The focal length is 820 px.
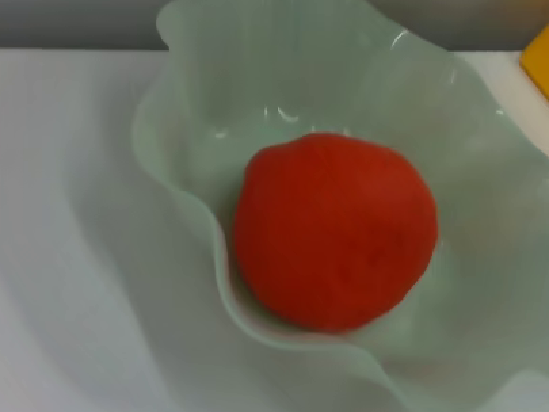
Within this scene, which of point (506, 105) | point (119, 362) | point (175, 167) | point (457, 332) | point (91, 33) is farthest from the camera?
point (506, 105)

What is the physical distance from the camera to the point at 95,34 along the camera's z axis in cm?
40.9

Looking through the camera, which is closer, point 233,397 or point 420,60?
point 233,397

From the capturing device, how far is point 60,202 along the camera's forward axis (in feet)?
1.059

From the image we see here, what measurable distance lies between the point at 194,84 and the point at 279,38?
0.219 feet

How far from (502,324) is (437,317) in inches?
1.24

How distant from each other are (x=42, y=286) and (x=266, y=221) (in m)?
0.085

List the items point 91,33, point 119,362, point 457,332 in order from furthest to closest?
point 91,33, point 457,332, point 119,362

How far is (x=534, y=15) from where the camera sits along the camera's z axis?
0.626m

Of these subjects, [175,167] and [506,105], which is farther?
[506,105]

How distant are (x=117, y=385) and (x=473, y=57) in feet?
1.177

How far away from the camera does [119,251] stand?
1.056 feet

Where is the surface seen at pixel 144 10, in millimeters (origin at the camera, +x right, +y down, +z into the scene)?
(-64, -97, 412)

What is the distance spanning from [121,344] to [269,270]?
0.062m

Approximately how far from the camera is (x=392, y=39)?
16.47 inches

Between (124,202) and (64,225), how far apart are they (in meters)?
0.029

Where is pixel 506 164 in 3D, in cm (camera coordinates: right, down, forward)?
(11.5, -2.1, 40.8)

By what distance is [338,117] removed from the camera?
0.421m

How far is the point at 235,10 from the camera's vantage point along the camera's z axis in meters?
0.364

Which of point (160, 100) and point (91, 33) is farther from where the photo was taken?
point (91, 33)

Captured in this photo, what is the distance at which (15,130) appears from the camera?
0.333 m

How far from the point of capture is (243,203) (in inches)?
13.01

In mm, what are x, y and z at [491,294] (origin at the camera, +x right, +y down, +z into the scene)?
(99, 40, 374)
